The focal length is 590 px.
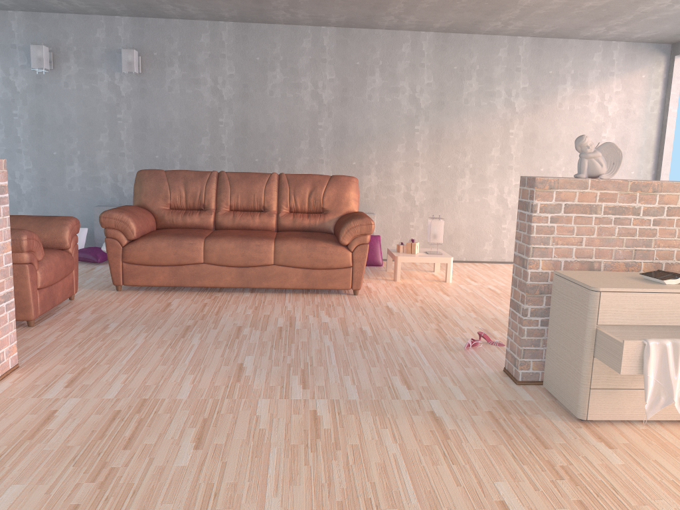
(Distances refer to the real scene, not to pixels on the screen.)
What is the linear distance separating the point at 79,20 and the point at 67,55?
373mm

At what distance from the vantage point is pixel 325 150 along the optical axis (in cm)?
636

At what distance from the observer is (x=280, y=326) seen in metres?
3.92

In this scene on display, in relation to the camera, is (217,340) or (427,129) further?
(427,129)

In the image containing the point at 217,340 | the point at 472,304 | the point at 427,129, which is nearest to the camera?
the point at 217,340

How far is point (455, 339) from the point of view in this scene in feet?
12.4

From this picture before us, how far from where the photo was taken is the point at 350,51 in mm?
6213

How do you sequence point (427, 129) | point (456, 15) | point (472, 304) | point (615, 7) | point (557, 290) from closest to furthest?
point (557, 290) → point (472, 304) → point (615, 7) → point (456, 15) → point (427, 129)

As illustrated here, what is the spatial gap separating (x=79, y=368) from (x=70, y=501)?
1270 mm

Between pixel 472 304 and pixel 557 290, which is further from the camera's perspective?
pixel 472 304

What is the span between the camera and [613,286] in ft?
8.28

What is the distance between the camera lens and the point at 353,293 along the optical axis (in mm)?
4886

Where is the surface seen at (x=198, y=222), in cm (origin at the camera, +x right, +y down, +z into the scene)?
(-126, -29, 525)

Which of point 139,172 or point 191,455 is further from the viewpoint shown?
point 139,172

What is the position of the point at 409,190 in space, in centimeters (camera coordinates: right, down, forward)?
(77, -71, 650)

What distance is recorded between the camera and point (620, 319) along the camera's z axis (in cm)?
251

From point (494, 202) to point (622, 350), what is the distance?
4.42 metres

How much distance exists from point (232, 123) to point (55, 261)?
282cm

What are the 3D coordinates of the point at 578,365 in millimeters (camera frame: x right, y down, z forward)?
(1054, 488, 2600)

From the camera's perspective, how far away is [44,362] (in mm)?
3102

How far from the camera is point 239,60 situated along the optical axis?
20.2 ft

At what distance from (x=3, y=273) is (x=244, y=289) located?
228cm

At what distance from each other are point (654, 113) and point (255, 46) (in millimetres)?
4429
